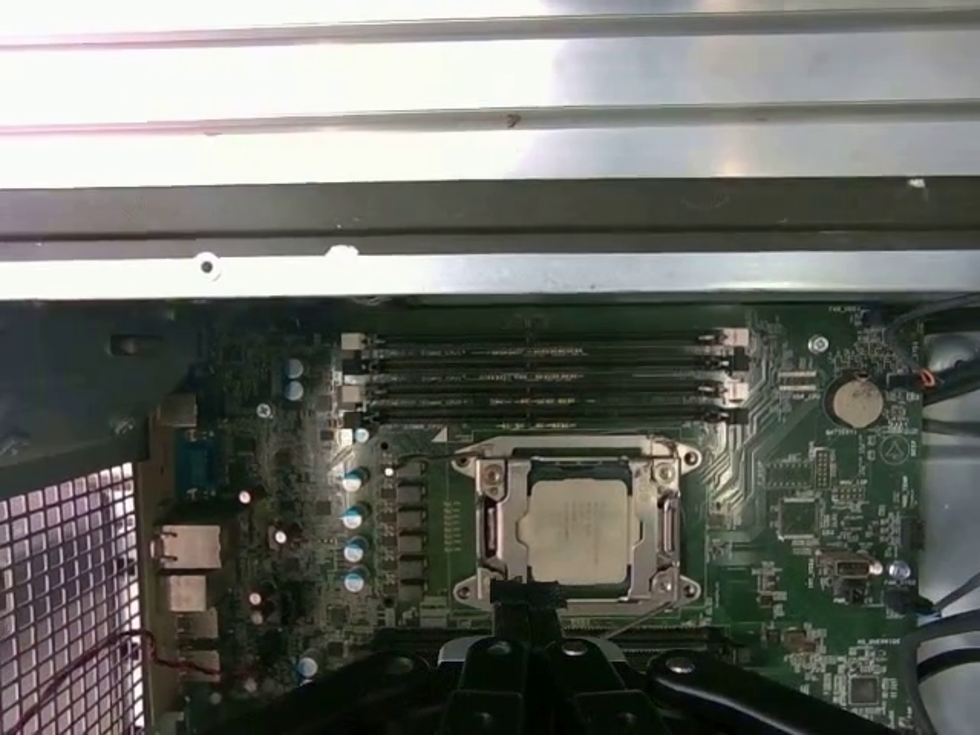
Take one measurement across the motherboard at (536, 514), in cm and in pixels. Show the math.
Physical span ~ 31.0 cm
Endpoints: (161, 517), (917, 512)
Span in the image = sqrt((917 - 161)**2 + (517 - 512)**2) = 756 px
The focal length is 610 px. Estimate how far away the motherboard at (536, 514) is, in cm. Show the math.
Distance from the camera = focal length * physical span / span in the image = 610 * 31.0 / 756 = 25.0 cm
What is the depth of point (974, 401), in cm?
26.6
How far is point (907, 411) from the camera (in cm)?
25.1
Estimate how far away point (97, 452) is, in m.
0.199
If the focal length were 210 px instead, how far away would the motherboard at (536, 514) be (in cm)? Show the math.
Distance from the camera = focal length * physical span / span in the image = 210 * 31.0 / 756 = 8.6 cm
